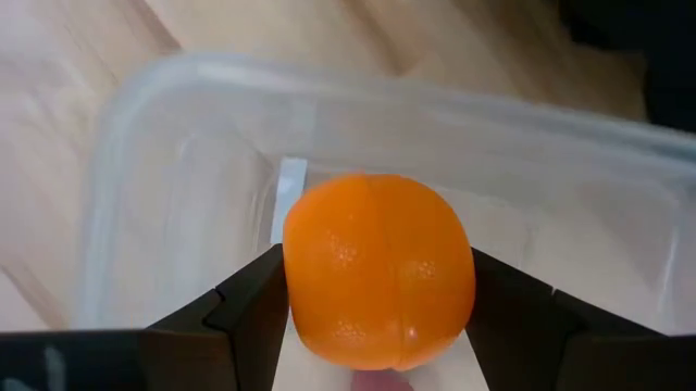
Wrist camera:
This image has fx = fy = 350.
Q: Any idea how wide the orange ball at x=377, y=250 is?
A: about 4cm
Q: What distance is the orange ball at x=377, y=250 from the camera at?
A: about 8cm
